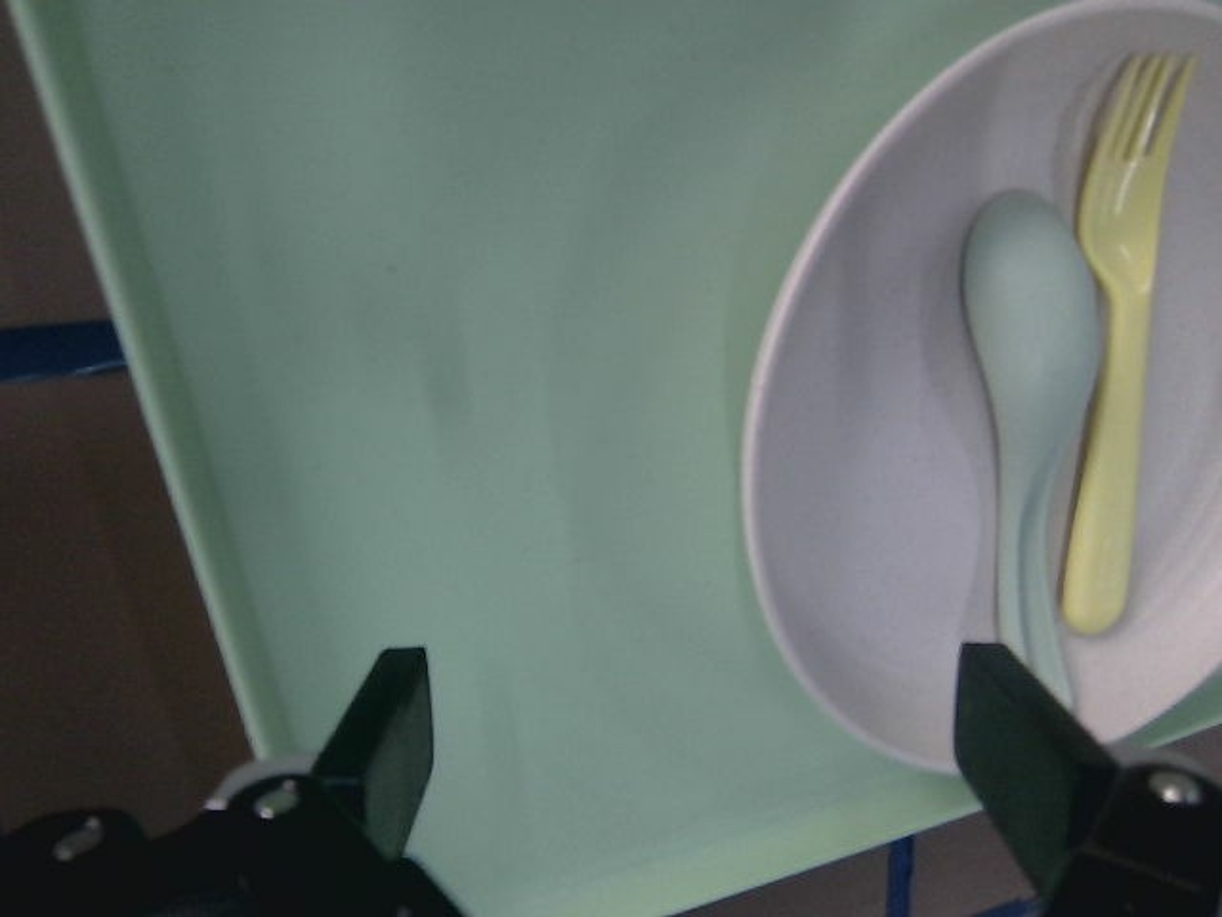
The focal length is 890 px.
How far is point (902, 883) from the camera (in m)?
0.29
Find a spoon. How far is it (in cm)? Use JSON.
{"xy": [1028, 285], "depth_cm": 21.1}
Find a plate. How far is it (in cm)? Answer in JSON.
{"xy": [867, 438], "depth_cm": 22.3}
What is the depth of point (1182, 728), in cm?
29.4
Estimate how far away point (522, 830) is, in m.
0.23
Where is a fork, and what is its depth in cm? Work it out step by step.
Position in the image: (1127, 172)
Endpoints: (1074, 630), (1146, 55)
Size in pixels = sqrt((1146 - 1074)**2 + (630 - 55)**2) = 579 px
Actual size ~ 15.4 cm
Depth = focal length * actual size / size in pixels = 890 * 15.4 / 579 = 23.7 cm
